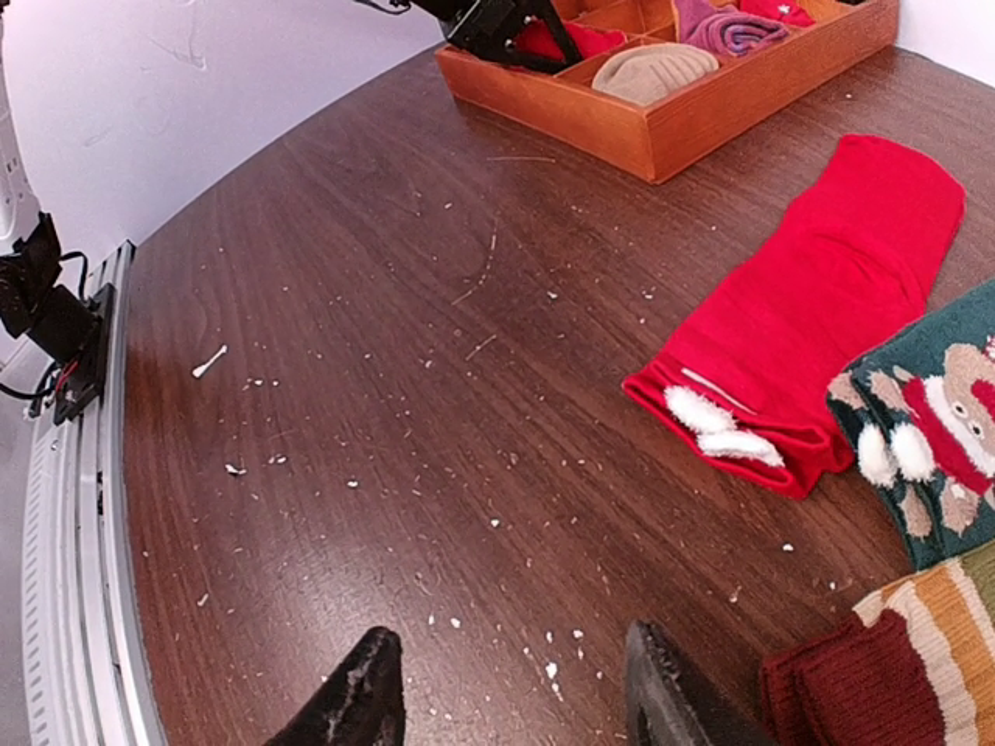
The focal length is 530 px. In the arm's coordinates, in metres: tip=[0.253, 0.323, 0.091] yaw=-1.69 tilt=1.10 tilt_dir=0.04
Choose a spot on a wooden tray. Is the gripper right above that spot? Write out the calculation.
Wooden tray: pixel (655, 140)
Where the gripper would land: (585, 680)
Error right in the image ≈ 0.072 m
Error up in the image ≈ 0.246 m
Image right, in the arm's axes = (cos(yaw), sin(yaw)) = (cos(-1.69), sin(-1.69)) = (-0.119, -0.993)
Image up, in the arm's axes = (-sin(yaw), cos(yaw)) = (0.993, -0.119)
Move = error right * image right + error up * image up = 0.072 * (-0.119, -0.993) + 0.246 * (0.993, -0.119) = (0.236, -0.101) m
Goal = tip + move = (0.253, 0.323) + (0.236, -0.101) = (0.489, 0.222) m
Length of the move = sqrt(0.236^2 + (-0.101)^2) = 0.257 m
Lined up (within 0.02 m)? 0.257 >= 0.02, so no
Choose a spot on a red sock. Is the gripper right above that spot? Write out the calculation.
Red sock: pixel (848, 268)
Where the gripper would land: (585, 680)
Error right in the image ≈ 0.138 m
Error up in the image ≈ 0.142 m
Image right, in the arm's axes = (cos(yaw), sin(yaw)) = (cos(-1.69), sin(-1.69)) = (-0.119, -0.993)
Image up, in the arm's axes = (-sin(yaw), cos(yaw)) = (0.993, -0.119)
Move = error right * image right + error up * image up = 0.138 * (-0.119, -0.993) + 0.142 * (0.993, -0.119) = (0.125, -0.154) m
Goal = tip + move = (0.253, 0.323) + (0.125, -0.154) = (0.378, 0.169) m
Length of the move = sqrt(0.125^2 + (-0.154)^2) = 0.198 m
Lined up (within 0.02 m)? 0.198 >= 0.02, so no
